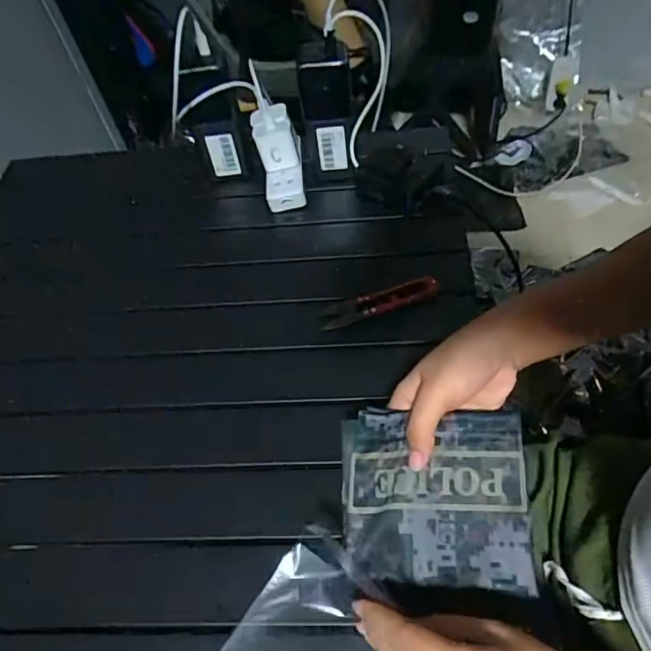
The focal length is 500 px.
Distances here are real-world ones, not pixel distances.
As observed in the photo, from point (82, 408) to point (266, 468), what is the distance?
0.184 m

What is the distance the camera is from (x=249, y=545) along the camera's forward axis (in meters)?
0.356

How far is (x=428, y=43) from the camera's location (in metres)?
1.139

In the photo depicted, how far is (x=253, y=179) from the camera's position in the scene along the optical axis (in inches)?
24.93

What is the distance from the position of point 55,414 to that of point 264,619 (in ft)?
0.867

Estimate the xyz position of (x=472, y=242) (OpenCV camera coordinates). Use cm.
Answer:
(33.1, -18.0, 112.9)

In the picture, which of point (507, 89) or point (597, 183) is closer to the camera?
point (597, 183)

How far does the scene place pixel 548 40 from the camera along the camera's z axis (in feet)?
4.401

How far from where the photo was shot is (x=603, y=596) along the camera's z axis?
0.335 metres

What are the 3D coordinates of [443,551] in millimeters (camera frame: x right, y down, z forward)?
(78, 150, 312)

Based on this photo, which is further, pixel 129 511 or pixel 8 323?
pixel 8 323

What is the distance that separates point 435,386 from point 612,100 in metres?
1.462

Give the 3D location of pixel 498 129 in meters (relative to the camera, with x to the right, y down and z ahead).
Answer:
(0.465, -0.514, 1.371)

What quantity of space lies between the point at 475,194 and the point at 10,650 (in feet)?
3.896

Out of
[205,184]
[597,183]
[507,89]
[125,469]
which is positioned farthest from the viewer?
[507,89]

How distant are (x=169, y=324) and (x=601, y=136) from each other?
1.247 metres

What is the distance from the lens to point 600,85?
55.11 inches

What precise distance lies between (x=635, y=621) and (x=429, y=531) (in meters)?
0.145

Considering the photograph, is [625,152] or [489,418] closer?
[489,418]

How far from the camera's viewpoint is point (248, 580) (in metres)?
0.343

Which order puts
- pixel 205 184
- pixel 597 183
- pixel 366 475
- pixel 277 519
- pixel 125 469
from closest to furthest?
pixel 366 475, pixel 277 519, pixel 125 469, pixel 205 184, pixel 597 183

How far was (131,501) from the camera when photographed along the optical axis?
39.2cm

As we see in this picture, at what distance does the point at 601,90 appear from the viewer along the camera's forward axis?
4.632 feet
